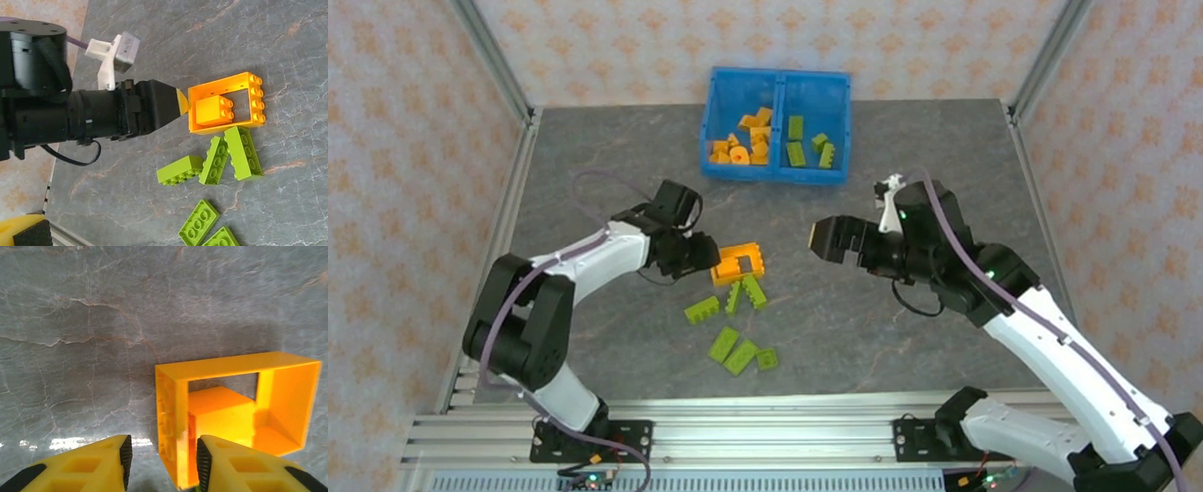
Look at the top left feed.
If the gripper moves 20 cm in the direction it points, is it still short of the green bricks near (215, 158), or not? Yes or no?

yes

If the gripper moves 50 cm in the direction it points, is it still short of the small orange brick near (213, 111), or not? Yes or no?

no

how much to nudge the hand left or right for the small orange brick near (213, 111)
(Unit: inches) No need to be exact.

right by 1 in

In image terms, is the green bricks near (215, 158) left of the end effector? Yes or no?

no

